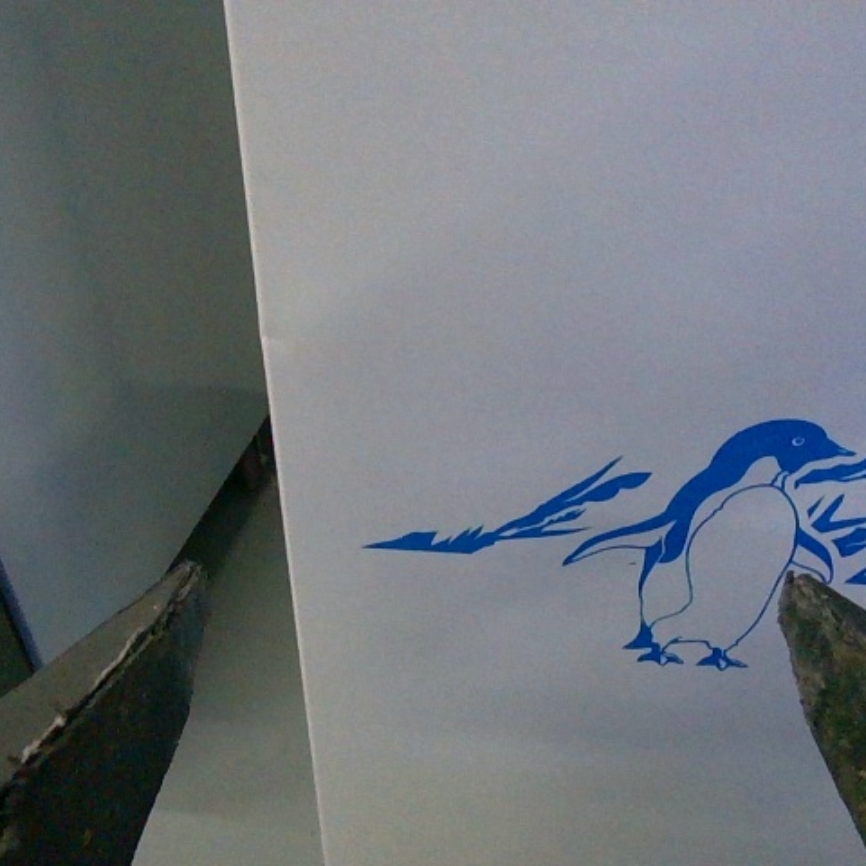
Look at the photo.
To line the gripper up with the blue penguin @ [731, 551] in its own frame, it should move 11.3 cm right and 11.2 cm down.
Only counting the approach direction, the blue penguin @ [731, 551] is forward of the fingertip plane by 15.0 cm.
